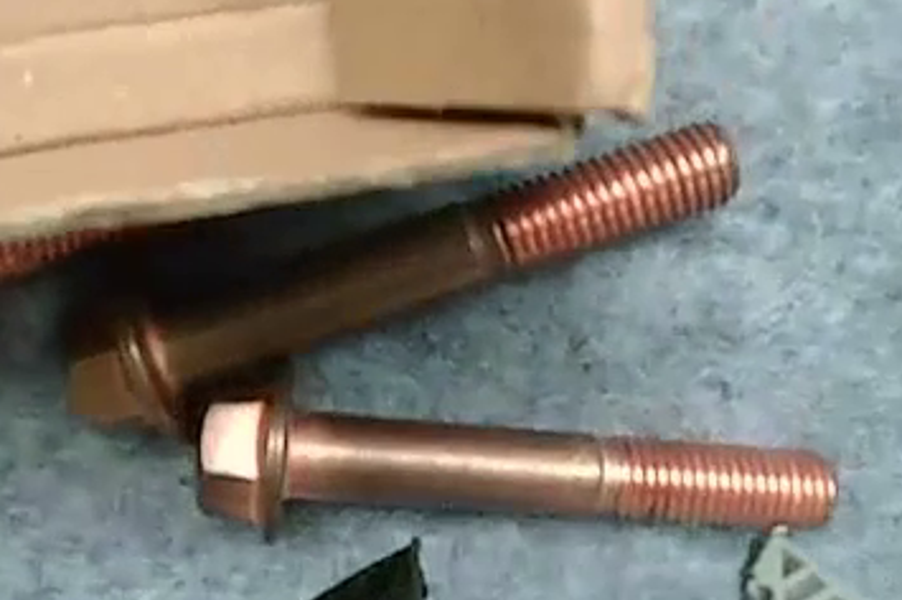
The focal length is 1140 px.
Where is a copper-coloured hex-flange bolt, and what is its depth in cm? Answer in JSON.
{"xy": [148, 357], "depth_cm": 12.1}
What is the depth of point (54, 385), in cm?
13.4
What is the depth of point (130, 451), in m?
0.137
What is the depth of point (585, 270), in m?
0.133
